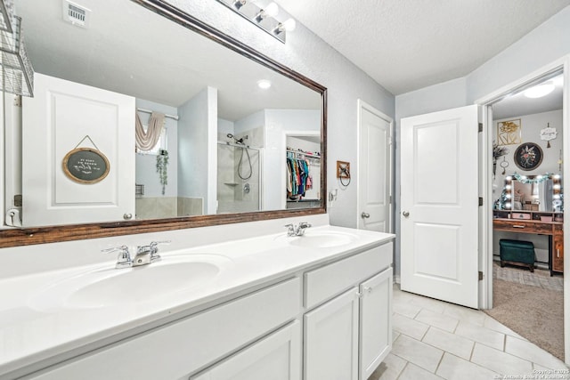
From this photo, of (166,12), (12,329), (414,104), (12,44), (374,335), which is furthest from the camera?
(414,104)

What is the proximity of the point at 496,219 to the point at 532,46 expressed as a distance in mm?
2780

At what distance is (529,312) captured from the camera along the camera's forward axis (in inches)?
89.0

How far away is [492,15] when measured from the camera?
1.71 m

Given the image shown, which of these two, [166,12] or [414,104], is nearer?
[166,12]

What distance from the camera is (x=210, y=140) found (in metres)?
1.35

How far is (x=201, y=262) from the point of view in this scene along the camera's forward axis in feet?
3.25

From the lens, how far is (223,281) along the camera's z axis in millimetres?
756

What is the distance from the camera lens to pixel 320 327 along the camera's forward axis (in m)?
1.05

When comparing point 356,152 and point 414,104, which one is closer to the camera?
point 356,152

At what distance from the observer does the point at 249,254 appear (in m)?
1.09

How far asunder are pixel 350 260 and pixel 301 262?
1.20 feet

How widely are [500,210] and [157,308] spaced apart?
192 inches

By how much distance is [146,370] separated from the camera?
58 centimetres

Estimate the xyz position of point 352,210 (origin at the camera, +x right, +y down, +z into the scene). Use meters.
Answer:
(0.63, 0.19, 2.31)

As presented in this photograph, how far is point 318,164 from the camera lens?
191cm

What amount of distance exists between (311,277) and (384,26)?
6.22 feet

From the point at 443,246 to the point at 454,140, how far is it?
110 cm

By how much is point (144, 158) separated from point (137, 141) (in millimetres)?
81

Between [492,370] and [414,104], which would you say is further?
[414,104]

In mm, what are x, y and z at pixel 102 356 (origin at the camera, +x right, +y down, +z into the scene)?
(-384, 351, 519)

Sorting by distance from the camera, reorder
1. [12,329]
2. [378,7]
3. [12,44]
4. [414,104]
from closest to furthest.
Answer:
[12,329], [12,44], [378,7], [414,104]

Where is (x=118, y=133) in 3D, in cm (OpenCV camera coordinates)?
(-69, -24, 102)
